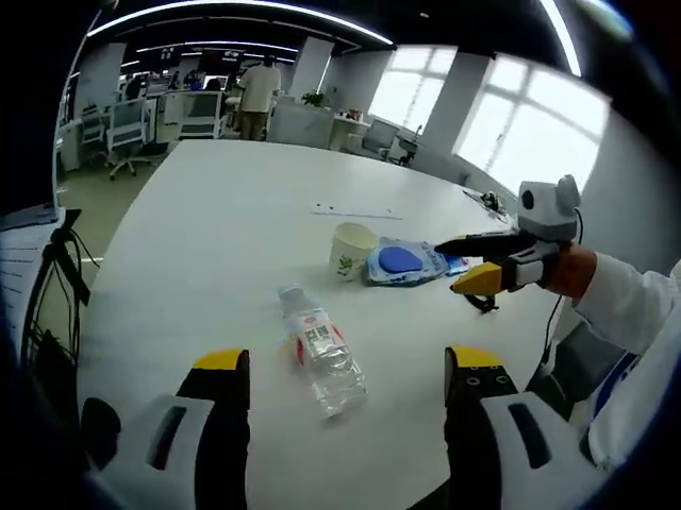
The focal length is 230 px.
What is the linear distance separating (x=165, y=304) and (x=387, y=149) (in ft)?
10.251

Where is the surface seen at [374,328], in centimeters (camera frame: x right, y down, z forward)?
(4.0, 11.4, 32.2)

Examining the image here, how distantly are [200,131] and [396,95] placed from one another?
338.1cm

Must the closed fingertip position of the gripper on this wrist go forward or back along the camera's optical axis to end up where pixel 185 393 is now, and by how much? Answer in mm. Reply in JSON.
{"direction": "back", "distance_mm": 69}

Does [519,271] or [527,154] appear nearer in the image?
[519,271]

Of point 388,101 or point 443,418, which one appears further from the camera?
point 388,101

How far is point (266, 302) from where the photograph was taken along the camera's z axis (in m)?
0.297

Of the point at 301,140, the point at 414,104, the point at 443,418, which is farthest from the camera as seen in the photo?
the point at 414,104

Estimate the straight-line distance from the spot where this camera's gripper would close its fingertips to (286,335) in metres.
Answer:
0.173

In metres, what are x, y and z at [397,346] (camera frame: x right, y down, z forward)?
(0.074, 0.140, 0.307)

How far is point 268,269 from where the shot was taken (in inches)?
13.58

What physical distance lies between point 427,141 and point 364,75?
2823 mm

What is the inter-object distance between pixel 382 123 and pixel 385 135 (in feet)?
0.706

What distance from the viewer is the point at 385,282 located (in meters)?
0.401

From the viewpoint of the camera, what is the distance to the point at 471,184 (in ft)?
7.844

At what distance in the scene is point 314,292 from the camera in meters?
0.341

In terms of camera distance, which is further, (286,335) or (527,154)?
(527,154)

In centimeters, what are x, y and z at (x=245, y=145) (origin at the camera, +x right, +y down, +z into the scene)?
(-42.8, -45.3, 79.2)

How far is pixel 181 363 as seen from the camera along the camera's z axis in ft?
0.597

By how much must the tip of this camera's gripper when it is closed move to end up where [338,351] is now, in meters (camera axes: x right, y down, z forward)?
(-0.006, 0.054, 0.097)

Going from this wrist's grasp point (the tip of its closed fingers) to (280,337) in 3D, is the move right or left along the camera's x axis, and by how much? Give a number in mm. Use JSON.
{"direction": "left", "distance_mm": 83}

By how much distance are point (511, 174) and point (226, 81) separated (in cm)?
389.8

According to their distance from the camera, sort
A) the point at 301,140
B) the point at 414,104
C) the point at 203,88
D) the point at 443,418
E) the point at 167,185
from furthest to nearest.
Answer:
1. the point at 414,104
2. the point at 203,88
3. the point at 301,140
4. the point at 167,185
5. the point at 443,418

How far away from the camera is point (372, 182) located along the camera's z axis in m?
0.846

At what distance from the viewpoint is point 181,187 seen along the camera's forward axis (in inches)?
17.10

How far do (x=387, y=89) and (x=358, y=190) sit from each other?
417.2 centimetres

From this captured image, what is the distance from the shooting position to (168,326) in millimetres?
207
